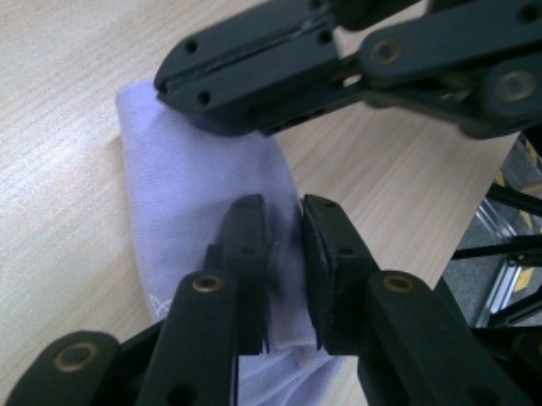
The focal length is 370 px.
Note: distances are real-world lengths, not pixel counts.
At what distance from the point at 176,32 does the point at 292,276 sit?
0.323 feet

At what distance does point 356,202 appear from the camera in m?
0.161

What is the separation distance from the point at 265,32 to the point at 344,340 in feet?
0.210

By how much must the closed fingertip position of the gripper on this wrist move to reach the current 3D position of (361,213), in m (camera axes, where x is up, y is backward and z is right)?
(0.003, -0.047, 0.036)

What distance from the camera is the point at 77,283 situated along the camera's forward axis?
105 millimetres

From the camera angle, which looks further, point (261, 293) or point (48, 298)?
point (48, 298)

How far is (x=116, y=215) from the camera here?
0.113 metres

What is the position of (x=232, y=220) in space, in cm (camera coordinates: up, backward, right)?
(-0.4, -8.2, -0.9)

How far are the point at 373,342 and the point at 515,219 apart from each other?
1.656 m

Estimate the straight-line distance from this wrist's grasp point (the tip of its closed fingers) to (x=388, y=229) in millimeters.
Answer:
73

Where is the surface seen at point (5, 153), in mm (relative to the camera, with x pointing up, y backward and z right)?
(14, -101, -77)

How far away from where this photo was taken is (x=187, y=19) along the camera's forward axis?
0.443ft

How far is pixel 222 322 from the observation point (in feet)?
0.189

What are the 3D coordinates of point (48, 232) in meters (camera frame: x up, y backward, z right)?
(-0.009, -0.103, -0.065)

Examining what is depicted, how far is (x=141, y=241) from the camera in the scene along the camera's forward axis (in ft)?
0.293

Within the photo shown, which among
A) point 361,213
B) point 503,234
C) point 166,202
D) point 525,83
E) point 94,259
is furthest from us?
point 503,234

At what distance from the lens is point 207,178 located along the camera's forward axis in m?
0.088

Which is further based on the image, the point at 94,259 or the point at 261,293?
the point at 94,259

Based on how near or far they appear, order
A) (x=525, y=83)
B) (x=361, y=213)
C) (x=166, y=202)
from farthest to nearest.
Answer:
(x=361, y=213)
(x=166, y=202)
(x=525, y=83)

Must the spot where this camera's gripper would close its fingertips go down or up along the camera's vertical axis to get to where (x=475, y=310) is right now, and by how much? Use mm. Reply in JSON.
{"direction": "down", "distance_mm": 345}

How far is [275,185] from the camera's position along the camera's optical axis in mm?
96

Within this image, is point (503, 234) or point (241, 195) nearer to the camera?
point (241, 195)

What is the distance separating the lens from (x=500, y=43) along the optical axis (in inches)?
2.57

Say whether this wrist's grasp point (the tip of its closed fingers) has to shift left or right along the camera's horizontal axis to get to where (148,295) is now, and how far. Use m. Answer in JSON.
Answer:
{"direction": "left", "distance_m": 0.033}

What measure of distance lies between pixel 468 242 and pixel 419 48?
140.4 cm

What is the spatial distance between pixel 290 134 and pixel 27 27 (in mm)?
96

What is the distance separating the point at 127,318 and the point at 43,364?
6.2 cm
